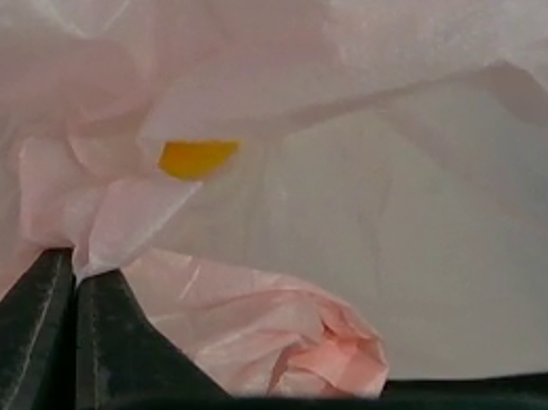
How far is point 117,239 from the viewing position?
13.8cm

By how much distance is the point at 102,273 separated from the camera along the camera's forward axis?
0.130 meters

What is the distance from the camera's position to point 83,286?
0.124 metres

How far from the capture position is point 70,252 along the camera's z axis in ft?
0.460

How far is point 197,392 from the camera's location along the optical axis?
0.275 feet
